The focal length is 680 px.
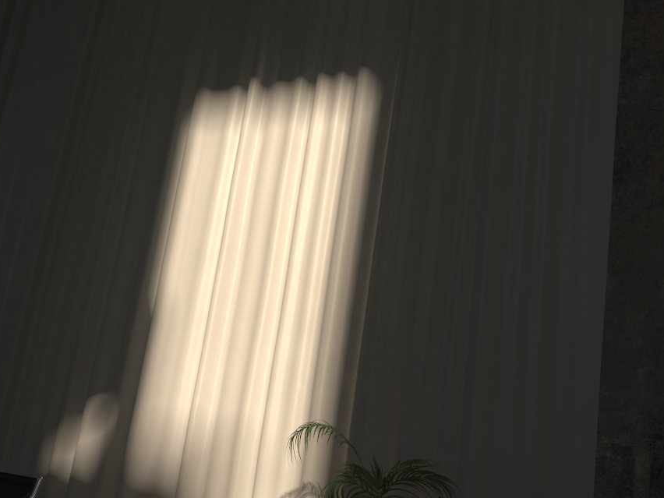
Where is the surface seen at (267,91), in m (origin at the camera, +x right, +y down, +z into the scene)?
(-0.57, -1.37, 6.31)

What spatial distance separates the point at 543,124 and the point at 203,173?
2.88m

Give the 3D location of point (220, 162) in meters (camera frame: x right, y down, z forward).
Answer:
(-0.98, -0.75, 6.17)

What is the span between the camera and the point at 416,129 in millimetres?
5525

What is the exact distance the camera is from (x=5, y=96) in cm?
774

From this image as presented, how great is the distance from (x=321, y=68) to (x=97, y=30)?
2870 millimetres

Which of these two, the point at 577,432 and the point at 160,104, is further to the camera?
the point at 160,104

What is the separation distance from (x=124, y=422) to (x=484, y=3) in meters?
4.44

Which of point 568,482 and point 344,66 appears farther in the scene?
point 344,66

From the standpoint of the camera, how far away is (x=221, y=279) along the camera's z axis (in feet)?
18.6

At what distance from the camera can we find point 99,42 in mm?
7346

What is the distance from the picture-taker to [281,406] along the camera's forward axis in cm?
508

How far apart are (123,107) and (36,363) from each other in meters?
2.63

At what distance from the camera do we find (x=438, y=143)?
5377 millimetres

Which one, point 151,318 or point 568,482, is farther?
point 151,318

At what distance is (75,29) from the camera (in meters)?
7.62

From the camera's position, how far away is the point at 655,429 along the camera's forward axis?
4.21 m

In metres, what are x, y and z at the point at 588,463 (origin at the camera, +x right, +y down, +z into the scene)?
(1.60, 1.33, 4.16)

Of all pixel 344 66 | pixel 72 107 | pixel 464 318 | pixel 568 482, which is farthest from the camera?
pixel 72 107

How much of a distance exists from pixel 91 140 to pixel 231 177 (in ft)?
5.70

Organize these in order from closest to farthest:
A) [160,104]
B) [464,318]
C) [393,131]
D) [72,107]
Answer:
[464,318], [393,131], [160,104], [72,107]

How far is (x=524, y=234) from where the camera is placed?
485 centimetres

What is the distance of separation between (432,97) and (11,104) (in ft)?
15.6
